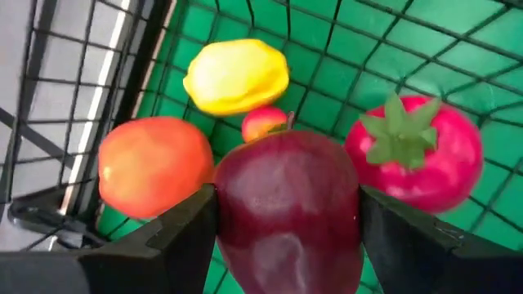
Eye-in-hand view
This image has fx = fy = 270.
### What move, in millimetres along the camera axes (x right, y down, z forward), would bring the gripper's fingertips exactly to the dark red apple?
[-2, 0, -22]

